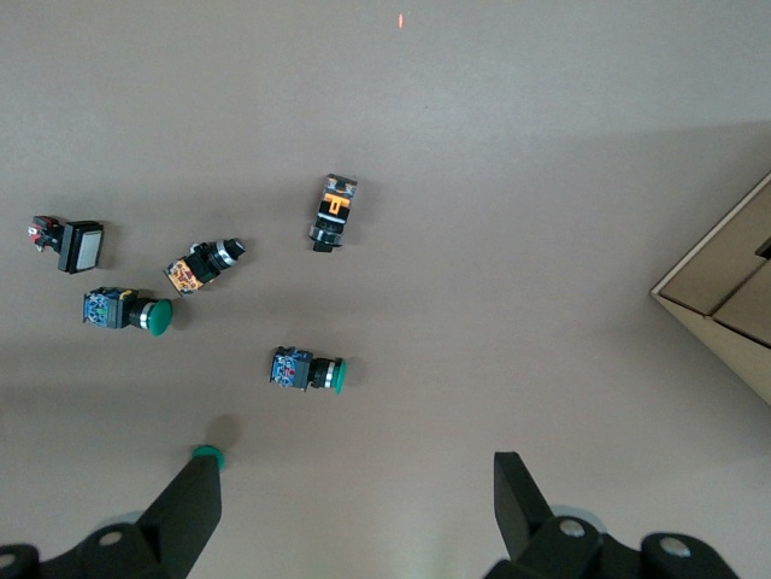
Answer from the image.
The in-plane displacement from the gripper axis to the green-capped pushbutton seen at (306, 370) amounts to 0.07 m left and 0.06 m down.
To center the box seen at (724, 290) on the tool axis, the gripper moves 0.33 m right and 0.03 m up.
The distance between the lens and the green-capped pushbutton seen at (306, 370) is 0.50 m.
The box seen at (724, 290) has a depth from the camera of 0.43 m.
